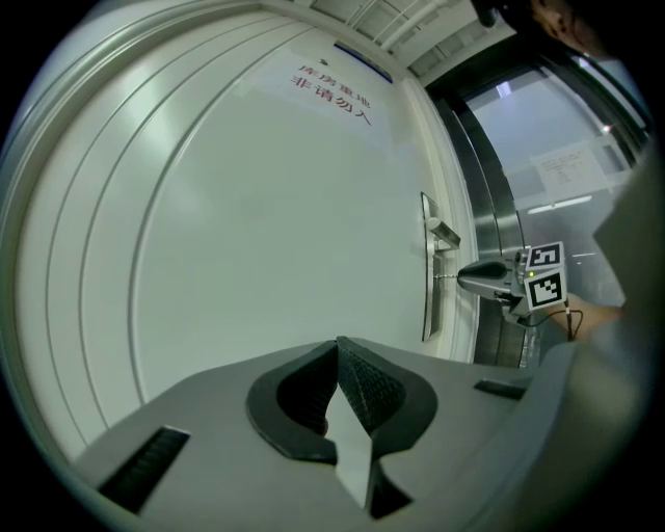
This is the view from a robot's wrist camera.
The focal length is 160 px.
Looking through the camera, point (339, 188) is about 205 mm away.
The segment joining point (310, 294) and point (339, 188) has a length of 147 mm.
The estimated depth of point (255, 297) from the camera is 140 mm.
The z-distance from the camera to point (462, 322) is 311 mm.
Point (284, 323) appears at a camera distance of 151 mm.
